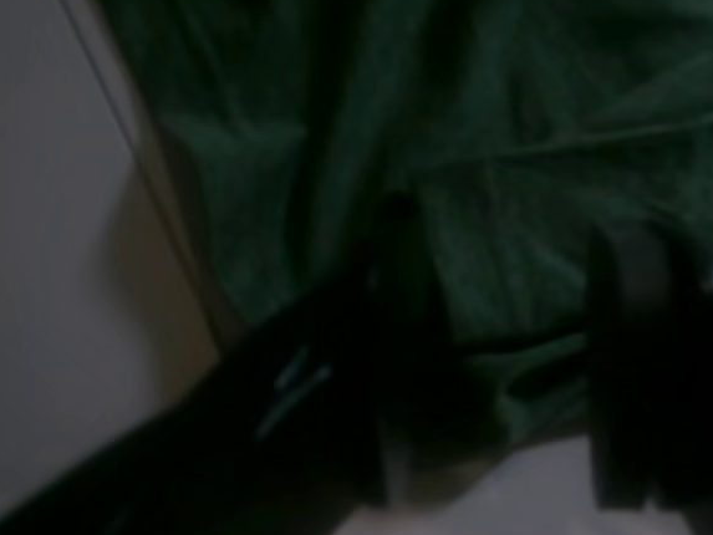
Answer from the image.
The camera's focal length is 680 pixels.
**Question:** How far back from the lens is the surface at [107, 334]?
**Answer:** ~190 mm

**Question:** Find the distance between the surface at [706, 181] and the camera.
**Answer:** ~196 mm

**Question:** From this vantage point, how far off is the surface at [14, 406]?
**Answer:** ~186 mm

**Question:** Say the depth of the surface at [524, 238].
**Answer:** ~189 mm

**Question:** In this picture, how far from the camera is the surface at [54, 171]?
**Answer:** ~200 mm

